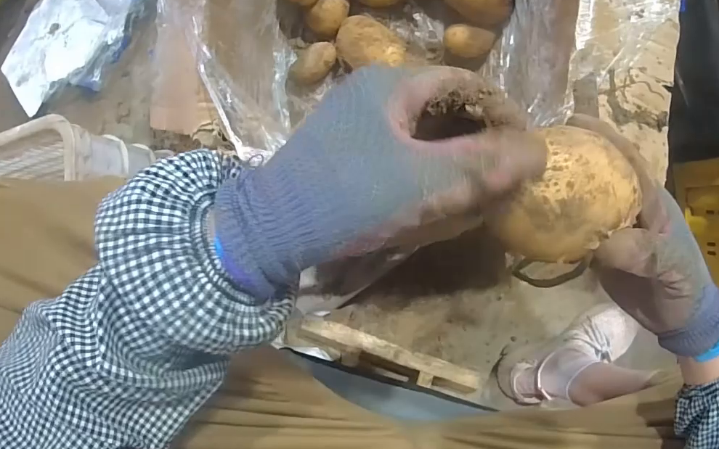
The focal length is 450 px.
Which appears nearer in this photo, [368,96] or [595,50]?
[368,96]

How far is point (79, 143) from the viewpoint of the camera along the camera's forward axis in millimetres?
391

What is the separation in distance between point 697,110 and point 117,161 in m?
0.721

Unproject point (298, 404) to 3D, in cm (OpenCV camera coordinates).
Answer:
(-5.4, 14.6, 34.5)

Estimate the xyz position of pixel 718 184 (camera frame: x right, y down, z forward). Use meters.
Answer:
(0.523, -0.071, 0.503)

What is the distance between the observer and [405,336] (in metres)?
0.657

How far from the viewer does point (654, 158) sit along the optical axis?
0.379 metres

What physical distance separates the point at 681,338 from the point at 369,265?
0.466 meters

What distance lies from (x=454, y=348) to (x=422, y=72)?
0.549 m

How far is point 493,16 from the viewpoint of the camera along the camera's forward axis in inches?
22.44

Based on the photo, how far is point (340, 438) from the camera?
13.01 inches

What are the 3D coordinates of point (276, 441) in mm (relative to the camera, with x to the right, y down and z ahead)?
(-68, 160, 306)

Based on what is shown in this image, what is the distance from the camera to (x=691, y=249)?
20.3 cm

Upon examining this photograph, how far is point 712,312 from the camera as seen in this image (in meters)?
0.213

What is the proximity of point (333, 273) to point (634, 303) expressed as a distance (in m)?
0.463

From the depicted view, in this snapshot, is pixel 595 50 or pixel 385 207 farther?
pixel 595 50

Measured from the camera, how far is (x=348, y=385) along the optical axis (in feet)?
1.568

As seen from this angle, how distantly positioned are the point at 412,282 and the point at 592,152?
0.479m

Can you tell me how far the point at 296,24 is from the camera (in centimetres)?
63.2

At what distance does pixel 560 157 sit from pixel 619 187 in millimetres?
38
